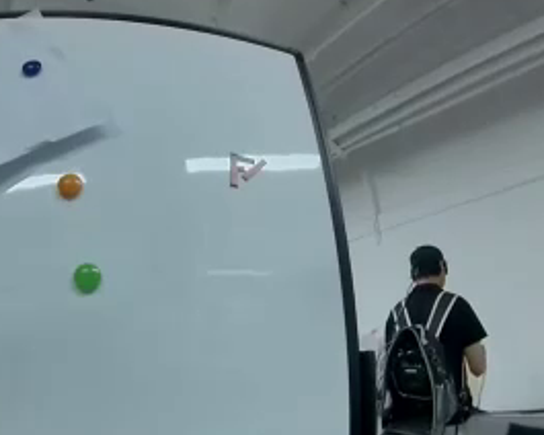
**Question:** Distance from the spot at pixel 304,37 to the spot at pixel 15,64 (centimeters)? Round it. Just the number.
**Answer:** 301

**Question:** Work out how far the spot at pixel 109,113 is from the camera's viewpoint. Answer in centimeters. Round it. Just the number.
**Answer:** 40

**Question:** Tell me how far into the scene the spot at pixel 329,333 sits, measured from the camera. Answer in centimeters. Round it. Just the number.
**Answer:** 40

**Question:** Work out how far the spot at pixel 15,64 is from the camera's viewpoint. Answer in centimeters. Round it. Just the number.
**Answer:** 37

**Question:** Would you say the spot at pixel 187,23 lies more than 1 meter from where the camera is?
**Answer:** no

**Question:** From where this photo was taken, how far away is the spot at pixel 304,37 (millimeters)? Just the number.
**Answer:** 2939

